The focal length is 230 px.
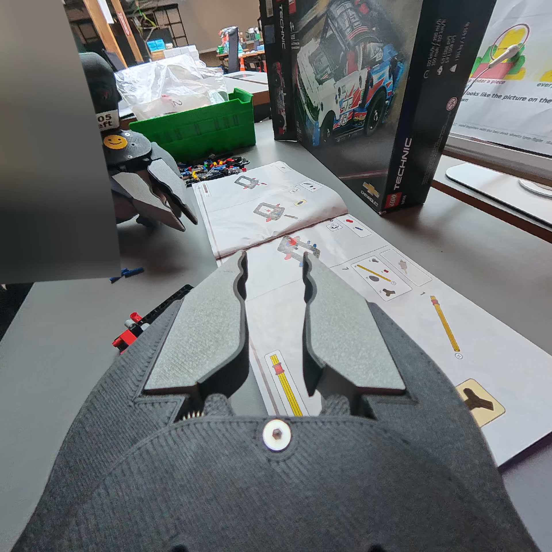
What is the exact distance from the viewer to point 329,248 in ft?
0.91

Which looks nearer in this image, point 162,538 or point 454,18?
point 162,538

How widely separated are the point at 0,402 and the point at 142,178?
9.95 inches

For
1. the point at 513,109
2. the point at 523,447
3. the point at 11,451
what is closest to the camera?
the point at 523,447

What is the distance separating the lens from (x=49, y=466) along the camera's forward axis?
162 mm

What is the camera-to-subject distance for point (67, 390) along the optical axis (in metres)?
0.20

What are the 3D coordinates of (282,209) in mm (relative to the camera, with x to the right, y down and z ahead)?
(10, -100, 345)

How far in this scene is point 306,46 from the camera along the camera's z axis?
0.40 m

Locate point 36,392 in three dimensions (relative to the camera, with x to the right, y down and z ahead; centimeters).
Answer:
(-21.0, 10.2, 20.3)

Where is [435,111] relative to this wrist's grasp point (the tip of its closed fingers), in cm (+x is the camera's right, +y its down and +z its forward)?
(16.4, -15.4, 8.5)

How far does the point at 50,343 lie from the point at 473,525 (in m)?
0.33

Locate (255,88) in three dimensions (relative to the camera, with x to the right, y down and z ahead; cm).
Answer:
(-7.0, -64.1, 79.4)

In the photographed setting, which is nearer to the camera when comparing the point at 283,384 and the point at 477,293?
the point at 283,384

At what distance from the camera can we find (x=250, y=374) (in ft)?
0.62

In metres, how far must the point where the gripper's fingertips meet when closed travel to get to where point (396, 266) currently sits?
0.15

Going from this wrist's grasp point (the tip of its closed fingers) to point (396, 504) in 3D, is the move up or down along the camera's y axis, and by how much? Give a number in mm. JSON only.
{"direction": "down", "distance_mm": 54}

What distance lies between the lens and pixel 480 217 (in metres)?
0.28

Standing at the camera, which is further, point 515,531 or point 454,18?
point 454,18

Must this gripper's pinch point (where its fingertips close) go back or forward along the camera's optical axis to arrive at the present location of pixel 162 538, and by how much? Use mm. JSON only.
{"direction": "back", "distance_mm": 115}

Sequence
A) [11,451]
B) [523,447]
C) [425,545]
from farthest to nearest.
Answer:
[11,451]
[523,447]
[425,545]

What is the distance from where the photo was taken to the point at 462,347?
0.18 m

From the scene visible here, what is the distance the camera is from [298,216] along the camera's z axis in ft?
1.04

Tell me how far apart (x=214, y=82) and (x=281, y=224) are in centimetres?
61.3

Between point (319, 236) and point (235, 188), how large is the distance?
22.5cm

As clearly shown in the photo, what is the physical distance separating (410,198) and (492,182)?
0.13 meters

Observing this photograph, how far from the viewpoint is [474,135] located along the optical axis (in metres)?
0.26

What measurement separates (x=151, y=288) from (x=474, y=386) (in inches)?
12.34
